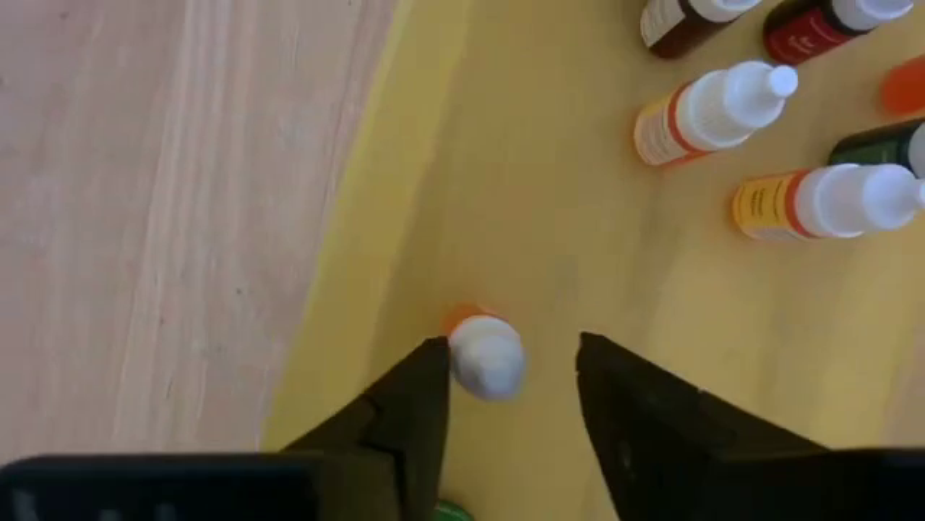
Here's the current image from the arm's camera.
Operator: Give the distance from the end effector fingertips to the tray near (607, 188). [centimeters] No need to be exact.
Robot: about 6 centimeters
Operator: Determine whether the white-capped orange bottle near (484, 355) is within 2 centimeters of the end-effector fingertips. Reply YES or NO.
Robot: YES
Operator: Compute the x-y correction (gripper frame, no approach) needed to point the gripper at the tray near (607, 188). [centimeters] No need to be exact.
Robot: right by 3 centimeters, up by 3 centimeters
